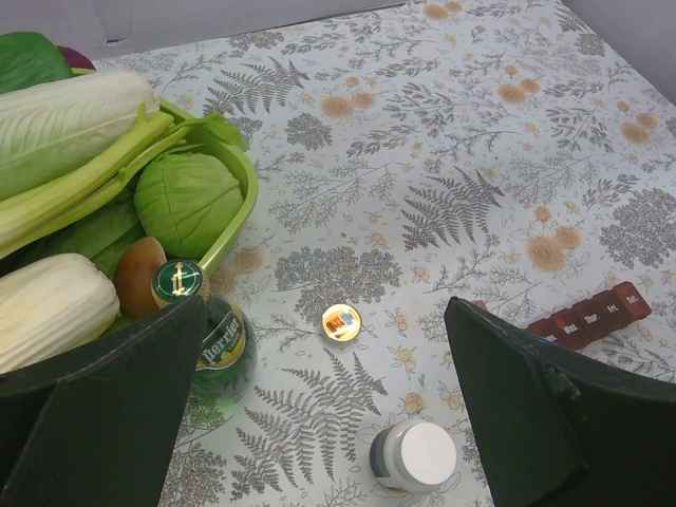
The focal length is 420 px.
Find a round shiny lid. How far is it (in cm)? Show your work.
Pixel: (428, 448)
Opposite edges: (409, 473), (448, 434)
Size in pixels = √((448 − 409)² + (473 − 434)²) = 55 px
Physical size ≈ 3.8 cm
Depth = focal length × physical size ÷ size in pixels = 420 × 3.8 ÷ 55 = 29.0 cm
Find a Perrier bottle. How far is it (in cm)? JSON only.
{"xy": [226, 363], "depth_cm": 27.7}
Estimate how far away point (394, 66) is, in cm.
59.7
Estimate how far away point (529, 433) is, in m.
0.09
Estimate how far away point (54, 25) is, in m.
0.51
